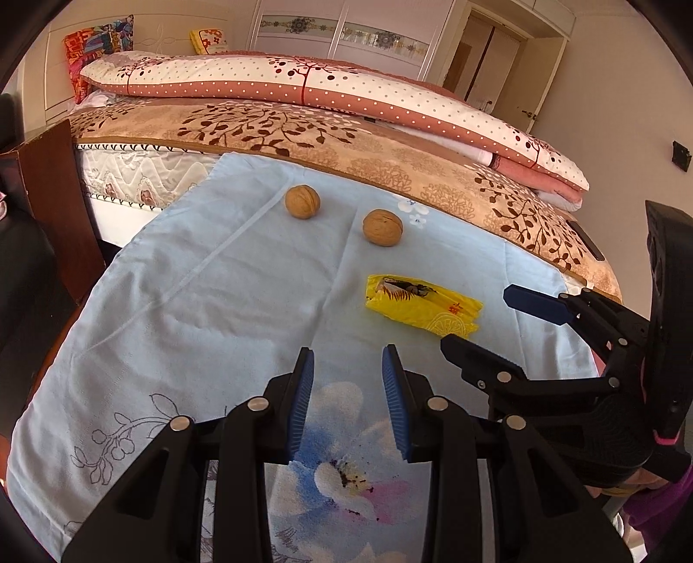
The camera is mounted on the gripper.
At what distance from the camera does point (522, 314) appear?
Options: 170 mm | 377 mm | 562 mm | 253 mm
253 mm

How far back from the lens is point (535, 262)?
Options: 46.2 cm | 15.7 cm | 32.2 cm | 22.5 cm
32.2 cm

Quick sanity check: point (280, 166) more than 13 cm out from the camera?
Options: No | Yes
Yes

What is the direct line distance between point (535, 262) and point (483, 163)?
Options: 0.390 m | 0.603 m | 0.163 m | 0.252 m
0.390 m

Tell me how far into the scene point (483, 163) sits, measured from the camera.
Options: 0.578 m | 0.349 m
0.578 m

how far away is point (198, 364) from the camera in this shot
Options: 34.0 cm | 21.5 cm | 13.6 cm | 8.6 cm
13.6 cm

